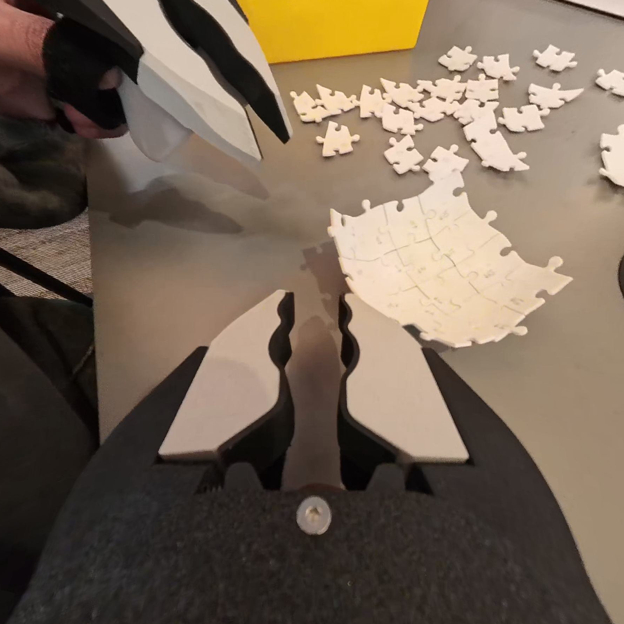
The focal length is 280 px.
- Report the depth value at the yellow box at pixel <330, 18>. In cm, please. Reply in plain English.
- From the lens, the yellow box at pixel <330, 18> is about 26.1 cm away.
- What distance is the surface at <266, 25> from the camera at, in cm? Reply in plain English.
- From where the picture was taken, the surface at <266, 25> is about 26.3 cm away.
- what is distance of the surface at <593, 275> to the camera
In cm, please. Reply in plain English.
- From the lens, the surface at <593, 275> is about 17.6 cm away.
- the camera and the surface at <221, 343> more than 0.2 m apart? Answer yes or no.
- no
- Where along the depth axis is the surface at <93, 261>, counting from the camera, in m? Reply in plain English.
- Looking through the camera, the surface at <93, 261> is about 0.207 m away.
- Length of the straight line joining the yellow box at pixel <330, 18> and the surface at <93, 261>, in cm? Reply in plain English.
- A string stretched from the yellow box at pixel <330, 18> to the surface at <93, 261> would measure 29.1 cm.
